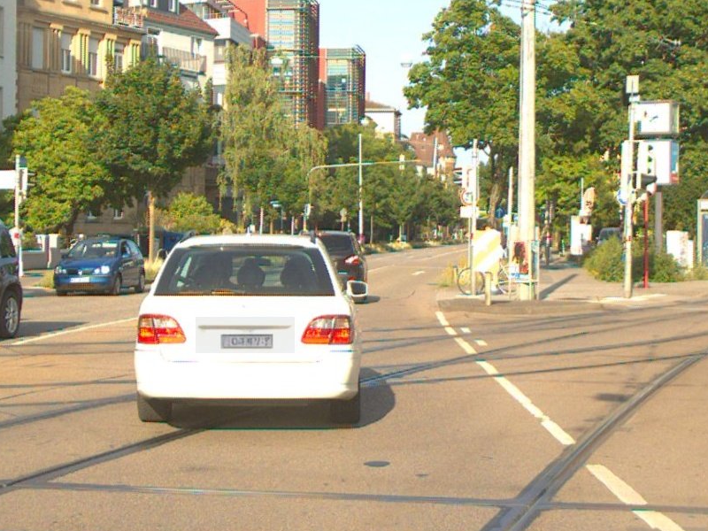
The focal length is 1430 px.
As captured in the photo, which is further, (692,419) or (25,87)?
(25,87)

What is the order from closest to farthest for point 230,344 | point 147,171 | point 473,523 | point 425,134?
point 473,523 < point 230,344 < point 147,171 < point 425,134

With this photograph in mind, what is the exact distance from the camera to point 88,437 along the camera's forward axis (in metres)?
10.6

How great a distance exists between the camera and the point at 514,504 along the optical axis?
849 cm

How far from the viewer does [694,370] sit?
17.4 metres

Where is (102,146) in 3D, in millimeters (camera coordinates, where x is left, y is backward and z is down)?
(8941, -50313, -4014)

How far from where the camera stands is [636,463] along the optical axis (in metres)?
10.1

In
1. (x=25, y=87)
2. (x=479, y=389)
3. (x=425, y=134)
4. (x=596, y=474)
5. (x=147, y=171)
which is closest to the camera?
(x=596, y=474)

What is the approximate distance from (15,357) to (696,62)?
1845 inches

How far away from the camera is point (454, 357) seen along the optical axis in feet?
61.8

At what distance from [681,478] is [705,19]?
5397 centimetres

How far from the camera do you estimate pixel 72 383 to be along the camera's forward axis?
1466 centimetres

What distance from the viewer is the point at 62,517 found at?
7.77 m

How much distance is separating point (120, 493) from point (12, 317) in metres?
12.3

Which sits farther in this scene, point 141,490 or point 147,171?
point 147,171

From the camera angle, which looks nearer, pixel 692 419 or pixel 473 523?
pixel 473 523

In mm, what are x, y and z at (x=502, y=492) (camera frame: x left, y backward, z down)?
(-893, -8746, 1307)

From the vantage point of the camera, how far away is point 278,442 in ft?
35.0

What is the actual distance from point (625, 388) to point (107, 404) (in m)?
5.51

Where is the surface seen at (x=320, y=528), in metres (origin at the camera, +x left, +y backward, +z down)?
(0.18, -7.54, 1.31)

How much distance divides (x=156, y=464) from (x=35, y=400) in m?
3.83

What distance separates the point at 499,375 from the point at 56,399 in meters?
5.43

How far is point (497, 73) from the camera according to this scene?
5834cm
